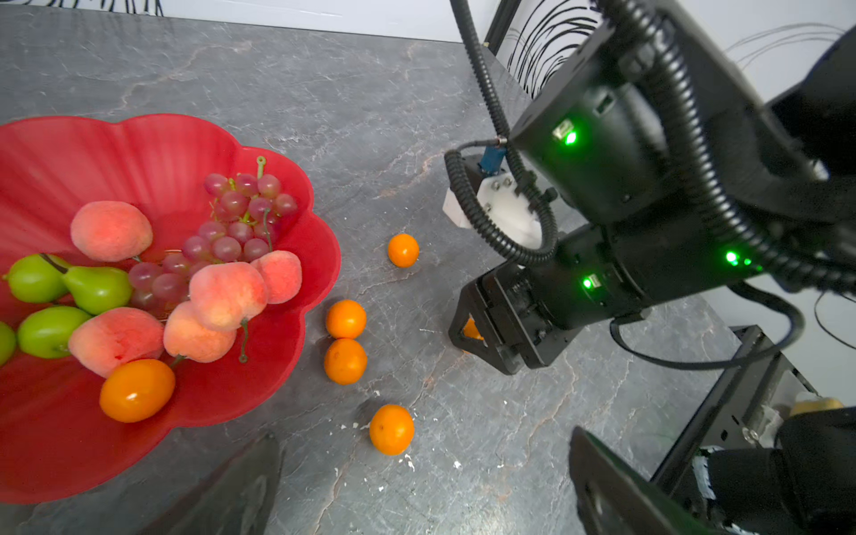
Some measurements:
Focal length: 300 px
[INFO] Up or down in image to aim the gripper at the red fruit bowl at x=69, y=160: up
[INFO] gripper lateral delta to the orange ball at x=402, y=249: 2cm to the left
[INFO] required lateral move for the red fruit bowl at x=69, y=160: left
